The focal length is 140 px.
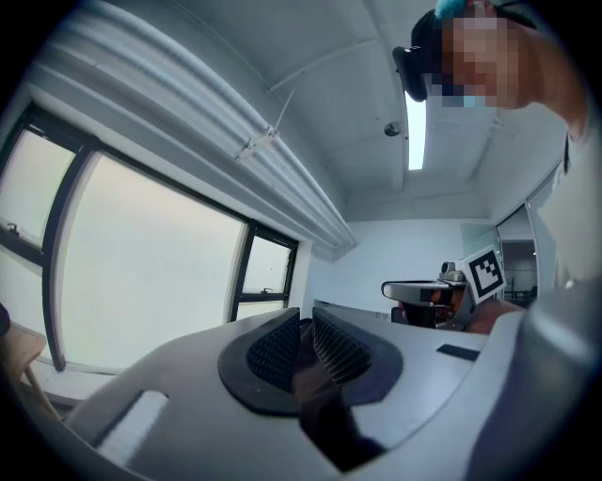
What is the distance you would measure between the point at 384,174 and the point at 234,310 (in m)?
3.27

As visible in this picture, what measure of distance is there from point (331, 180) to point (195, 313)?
288.1cm

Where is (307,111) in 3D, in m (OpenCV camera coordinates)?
(0.064, -1.735, 1.521)

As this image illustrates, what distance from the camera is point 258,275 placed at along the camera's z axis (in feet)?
5.50

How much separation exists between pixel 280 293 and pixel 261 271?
0.49 metres

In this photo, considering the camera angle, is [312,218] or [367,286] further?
[367,286]

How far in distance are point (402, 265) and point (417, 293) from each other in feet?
8.27

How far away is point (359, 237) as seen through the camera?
2.71 m

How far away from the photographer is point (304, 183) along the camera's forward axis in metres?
1.13

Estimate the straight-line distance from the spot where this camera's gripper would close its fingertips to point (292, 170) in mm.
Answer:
1055

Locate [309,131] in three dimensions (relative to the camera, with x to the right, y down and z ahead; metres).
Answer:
(0.114, -1.637, 1.820)

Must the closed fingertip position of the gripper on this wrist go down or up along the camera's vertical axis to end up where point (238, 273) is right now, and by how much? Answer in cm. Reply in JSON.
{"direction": "down", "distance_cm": 30.2}

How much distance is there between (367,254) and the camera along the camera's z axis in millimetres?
2525

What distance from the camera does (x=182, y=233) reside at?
102.1cm

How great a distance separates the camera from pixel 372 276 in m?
2.33

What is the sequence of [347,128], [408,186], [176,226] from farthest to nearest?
1. [408,186]
2. [347,128]
3. [176,226]

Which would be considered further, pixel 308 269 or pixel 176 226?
pixel 308 269

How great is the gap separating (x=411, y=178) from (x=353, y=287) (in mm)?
2552

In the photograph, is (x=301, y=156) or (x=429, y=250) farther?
(x=429, y=250)

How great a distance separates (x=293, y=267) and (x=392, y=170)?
240.4 cm

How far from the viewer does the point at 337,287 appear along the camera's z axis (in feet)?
8.49

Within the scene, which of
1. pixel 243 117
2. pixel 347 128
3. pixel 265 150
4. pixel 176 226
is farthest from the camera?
pixel 347 128

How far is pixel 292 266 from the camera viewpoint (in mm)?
2164

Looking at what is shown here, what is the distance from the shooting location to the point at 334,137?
6.164 ft

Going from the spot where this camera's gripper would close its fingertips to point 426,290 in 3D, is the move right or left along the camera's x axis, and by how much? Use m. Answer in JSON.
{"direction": "right", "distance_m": 0.170}

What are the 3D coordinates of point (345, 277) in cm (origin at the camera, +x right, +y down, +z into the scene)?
(82.2, 71.5, 258.5)

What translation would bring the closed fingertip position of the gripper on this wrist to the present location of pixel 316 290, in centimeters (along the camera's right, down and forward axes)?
(22.6, 78.8, 215.7)
